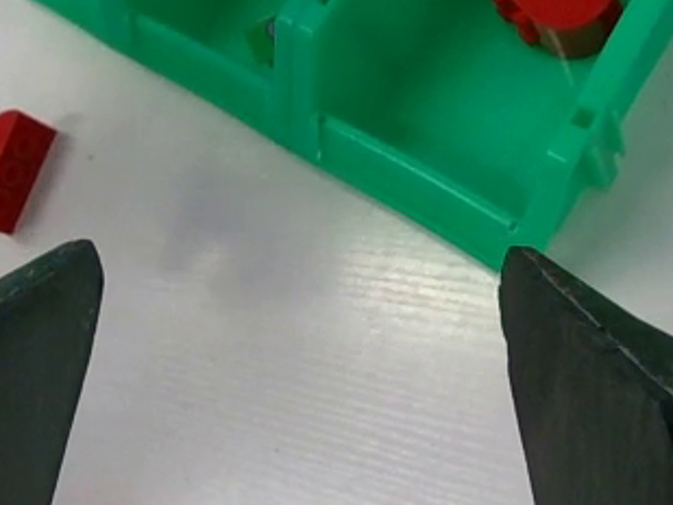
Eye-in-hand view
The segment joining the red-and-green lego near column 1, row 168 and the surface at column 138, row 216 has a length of 7.8 cm.
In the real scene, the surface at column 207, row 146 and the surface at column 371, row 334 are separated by 12.8 cm, point to point.
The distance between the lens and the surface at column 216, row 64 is 37.6 cm.
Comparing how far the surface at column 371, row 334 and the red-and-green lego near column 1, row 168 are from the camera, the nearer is the surface at column 371, row 334.
